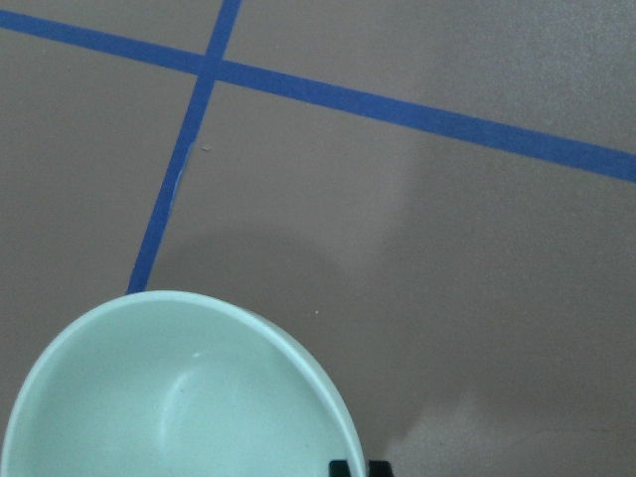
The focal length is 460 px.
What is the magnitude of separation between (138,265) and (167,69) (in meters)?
0.098

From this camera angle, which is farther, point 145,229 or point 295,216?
point 145,229

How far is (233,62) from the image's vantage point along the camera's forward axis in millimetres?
216

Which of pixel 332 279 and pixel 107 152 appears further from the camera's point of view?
pixel 107 152

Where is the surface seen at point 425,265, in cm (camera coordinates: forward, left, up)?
(18.4, -4.3, -1.2)

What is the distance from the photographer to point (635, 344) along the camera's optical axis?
0.162 metres

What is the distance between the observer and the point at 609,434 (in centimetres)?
16.2

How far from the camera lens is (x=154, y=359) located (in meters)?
0.190

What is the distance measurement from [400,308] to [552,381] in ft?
0.198

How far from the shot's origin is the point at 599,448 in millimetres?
163

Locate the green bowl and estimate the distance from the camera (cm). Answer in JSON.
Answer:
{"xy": [179, 397], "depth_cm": 19.9}

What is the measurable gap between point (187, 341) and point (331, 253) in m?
0.070

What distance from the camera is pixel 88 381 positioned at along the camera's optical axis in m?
0.184

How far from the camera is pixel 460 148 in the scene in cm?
18.4

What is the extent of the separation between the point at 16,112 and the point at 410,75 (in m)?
0.213

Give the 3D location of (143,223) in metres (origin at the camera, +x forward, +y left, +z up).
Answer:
(0.223, 0.085, 0.007)

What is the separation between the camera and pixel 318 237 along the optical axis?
198mm

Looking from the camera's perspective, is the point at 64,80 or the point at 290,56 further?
the point at 64,80
